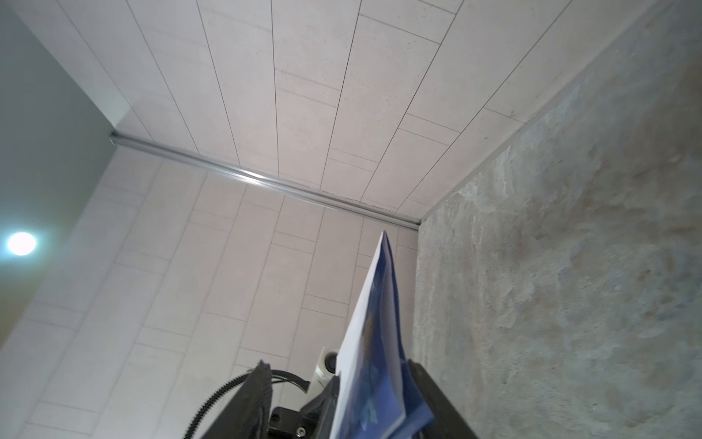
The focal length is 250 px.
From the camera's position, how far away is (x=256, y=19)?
0.398 metres

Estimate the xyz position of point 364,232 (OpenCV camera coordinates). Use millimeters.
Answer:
(83, -9, 791)

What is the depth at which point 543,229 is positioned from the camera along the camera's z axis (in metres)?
0.347

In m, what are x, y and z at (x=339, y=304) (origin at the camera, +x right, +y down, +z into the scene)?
(0.003, 0.182, 0.706)

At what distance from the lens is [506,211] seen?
42.4 cm

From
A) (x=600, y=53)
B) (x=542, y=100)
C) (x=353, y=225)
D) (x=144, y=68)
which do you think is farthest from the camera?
(x=353, y=225)

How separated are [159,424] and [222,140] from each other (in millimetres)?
654

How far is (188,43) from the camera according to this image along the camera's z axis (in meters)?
0.452

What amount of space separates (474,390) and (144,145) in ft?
3.248

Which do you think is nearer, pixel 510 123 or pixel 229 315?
pixel 510 123

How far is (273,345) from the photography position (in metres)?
0.643

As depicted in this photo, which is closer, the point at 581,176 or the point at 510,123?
the point at 581,176

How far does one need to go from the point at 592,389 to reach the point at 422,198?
20.60 inches

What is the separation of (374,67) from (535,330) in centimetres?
44.9

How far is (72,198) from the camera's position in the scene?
0.638 m

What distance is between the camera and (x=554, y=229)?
1.083 ft

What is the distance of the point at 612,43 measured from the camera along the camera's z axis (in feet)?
1.065

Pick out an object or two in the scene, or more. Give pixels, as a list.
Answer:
- letter (376, 342)
